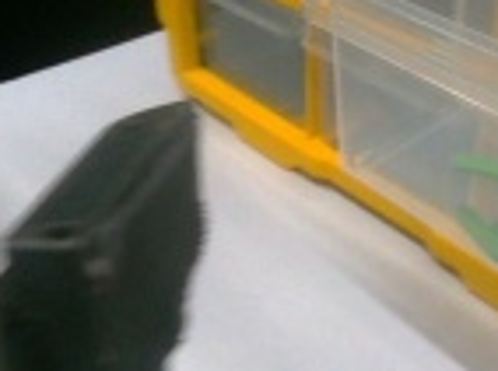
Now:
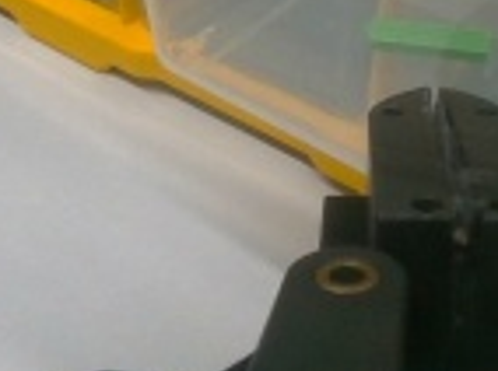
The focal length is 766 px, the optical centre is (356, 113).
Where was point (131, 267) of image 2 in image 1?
[297, 300]
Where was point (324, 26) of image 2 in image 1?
[426, 155]
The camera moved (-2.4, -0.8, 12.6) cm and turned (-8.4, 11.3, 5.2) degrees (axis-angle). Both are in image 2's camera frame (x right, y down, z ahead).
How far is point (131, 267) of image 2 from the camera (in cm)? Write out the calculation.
In image 1: (297, 300)
Lens distortion: small
With the camera's turn undone = (297, 300) rotated by (8.4, -11.3, -5.2) degrees = (157, 200)
Shift in y = 200 - 267 = -67 px
Pixels from centre = 200 - 113 = 87 px
Depth = (focal length * move down - pixels from centre * move ahead) / shift = (766 * (-0.8) - 87 * 12.6) / (-67) = (-612.8 - 1096.2) / (-67) = -1709 / (-67) = 25.5 cm
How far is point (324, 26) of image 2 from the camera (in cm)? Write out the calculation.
In image 1: (426, 155)
Lens distortion: small
With the camera's turn undone = (426, 155) rotated by (8.4, -11.3, -5.2) degrees = (273, 43)
Shift in x = 273 - 324 = -51 px
Pixels from centre = 273 - 356 = -83 px
Depth = (focal length * move right - pixels from centre * move ahead) / shift = (766 * (-2.4) - (-83) * 12.6) / (-51) = (-1838.4 - (-1045.8)) / (-51) = -792.6 / (-51) = 15.5 cm
